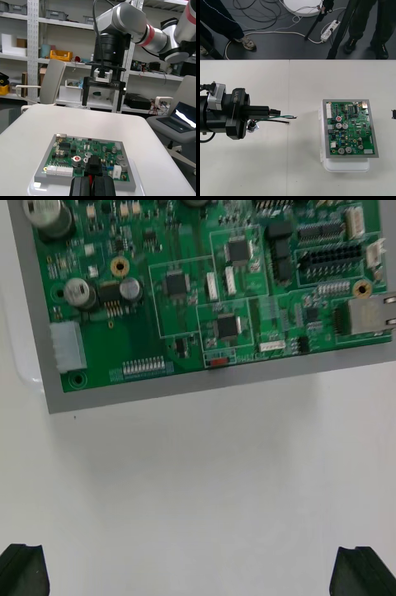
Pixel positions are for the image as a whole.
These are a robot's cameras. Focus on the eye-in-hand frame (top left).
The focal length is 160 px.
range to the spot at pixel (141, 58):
9 feet
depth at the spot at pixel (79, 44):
9 feet
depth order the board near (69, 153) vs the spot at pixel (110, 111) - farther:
The spot at pixel (110, 111)
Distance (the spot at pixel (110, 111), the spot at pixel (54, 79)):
6 feet
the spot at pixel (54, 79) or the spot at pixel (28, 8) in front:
The spot at pixel (54, 79)
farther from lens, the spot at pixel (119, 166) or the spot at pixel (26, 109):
The spot at pixel (26, 109)
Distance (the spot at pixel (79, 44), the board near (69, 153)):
9 feet
